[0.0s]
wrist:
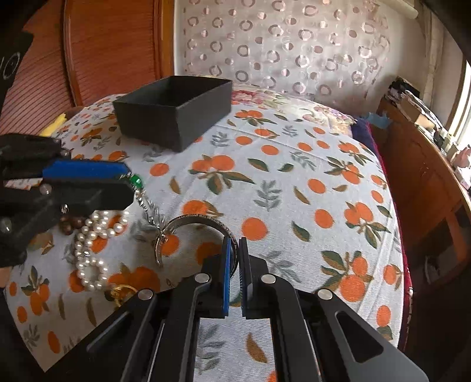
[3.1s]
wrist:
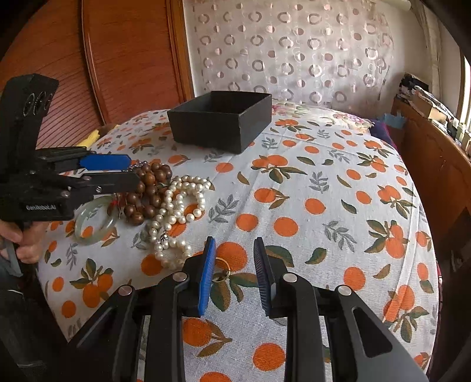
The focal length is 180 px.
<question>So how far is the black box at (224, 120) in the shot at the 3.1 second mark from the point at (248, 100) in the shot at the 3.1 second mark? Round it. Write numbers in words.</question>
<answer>twelve centimetres</answer>
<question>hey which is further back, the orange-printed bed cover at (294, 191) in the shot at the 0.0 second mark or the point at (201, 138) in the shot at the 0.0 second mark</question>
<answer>the point at (201, 138) in the shot at the 0.0 second mark</answer>
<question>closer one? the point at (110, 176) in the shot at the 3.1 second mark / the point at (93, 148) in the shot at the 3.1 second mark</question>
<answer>the point at (110, 176) in the shot at the 3.1 second mark</answer>
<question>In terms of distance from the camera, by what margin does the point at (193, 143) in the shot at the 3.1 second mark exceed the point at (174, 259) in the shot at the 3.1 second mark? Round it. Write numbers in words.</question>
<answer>thirteen centimetres</answer>
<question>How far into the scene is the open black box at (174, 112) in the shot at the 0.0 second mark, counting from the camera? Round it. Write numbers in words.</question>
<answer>sixteen centimetres</answer>
